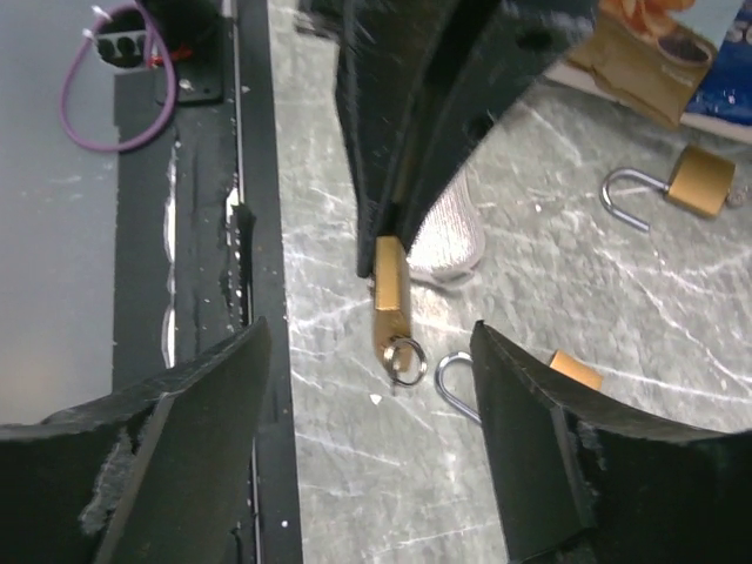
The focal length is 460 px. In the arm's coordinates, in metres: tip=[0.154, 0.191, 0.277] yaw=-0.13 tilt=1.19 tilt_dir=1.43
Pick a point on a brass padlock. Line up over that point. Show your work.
Brass padlock: at (393, 326)
Going straight down, the gripper lands at: (368, 336)
Gap right in the picture ≈ 0.008 m
Gap up in the picture ≈ 0.002 m
Picture right, in the arm's axes = (cos(yaw), sin(yaw)) = (cos(-0.13), sin(-0.13)) = (0.992, -0.130)
Picture up, in the arm's axes = (-sin(yaw), cos(yaw)) = (0.130, 0.992)
Move = gap right × picture right + gap up × picture up = 0.008 × (0.992, -0.130) + 0.002 × (0.130, 0.992) = (0.008, 0.001) m
Goal = tip + move = (0.154, 0.191) + (0.008, 0.001) = (0.162, 0.192) m
Distance to move = √(0.008² + 0.001²) = 0.008 m
Lined up before moving (within 0.02 m)? 0.008 < 0.02, so yes
